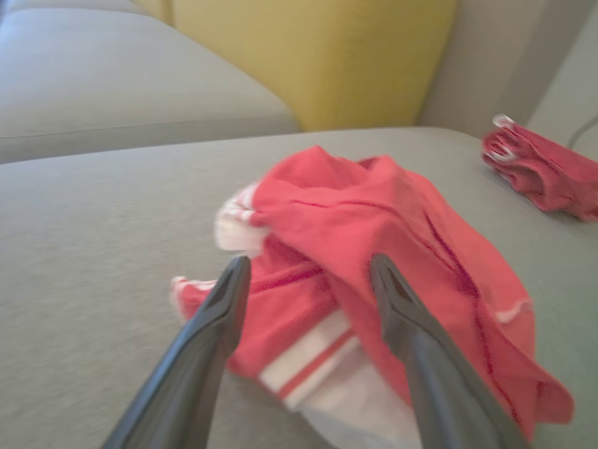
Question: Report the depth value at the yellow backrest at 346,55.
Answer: roughly 23 inches

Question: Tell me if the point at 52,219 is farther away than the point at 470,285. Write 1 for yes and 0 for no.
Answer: 1

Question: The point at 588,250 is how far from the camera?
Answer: roughly 13 inches

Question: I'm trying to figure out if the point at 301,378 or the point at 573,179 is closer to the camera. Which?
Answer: the point at 301,378

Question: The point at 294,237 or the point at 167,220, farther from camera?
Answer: the point at 167,220

